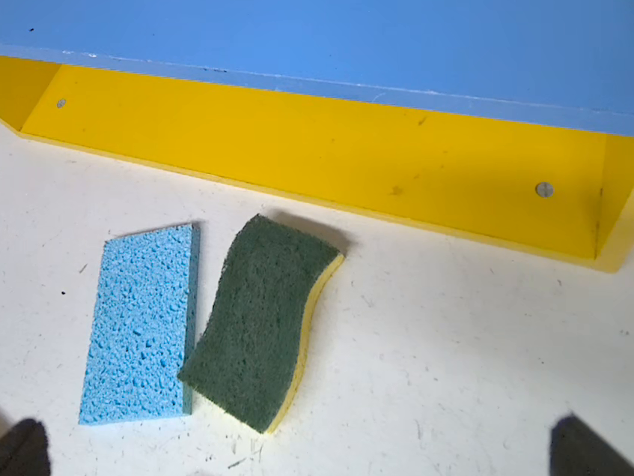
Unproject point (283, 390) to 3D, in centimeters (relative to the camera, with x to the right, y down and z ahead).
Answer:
(-2.0, 7.9, 30.4)

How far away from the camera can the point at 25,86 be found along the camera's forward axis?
460 mm

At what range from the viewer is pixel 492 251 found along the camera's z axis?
12.67 inches

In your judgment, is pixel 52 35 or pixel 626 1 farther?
pixel 52 35

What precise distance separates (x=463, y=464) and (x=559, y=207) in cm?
14.5

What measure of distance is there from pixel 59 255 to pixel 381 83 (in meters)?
0.320

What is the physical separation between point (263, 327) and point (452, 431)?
11.8cm

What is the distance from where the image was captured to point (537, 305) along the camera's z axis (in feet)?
1.000

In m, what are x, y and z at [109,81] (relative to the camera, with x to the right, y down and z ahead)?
(-0.199, -0.140, 0.459)

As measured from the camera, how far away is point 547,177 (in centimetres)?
31.6

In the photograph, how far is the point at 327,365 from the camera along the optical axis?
0.325 meters

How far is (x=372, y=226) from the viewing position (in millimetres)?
349

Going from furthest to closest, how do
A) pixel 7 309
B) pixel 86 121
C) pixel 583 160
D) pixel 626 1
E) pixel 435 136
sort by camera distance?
pixel 86 121 → pixel 7 309 → pixel 435 136 → pixel 583 160 → pixel 626 1

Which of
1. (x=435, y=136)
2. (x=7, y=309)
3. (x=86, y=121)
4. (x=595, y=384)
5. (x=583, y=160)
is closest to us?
(x=595, y=384)

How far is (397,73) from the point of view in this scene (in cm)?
21.4

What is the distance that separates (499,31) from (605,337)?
173 millimetres

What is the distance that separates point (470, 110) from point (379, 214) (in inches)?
5.50

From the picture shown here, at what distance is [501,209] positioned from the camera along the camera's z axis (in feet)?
1.044

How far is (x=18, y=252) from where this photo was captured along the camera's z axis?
0.427m

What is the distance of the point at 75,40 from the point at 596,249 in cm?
32.2

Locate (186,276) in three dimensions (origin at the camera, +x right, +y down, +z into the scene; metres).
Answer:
(-0.092, 0.023, 0.358)

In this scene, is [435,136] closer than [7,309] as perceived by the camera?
Yes

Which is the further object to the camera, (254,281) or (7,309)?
(7,309)
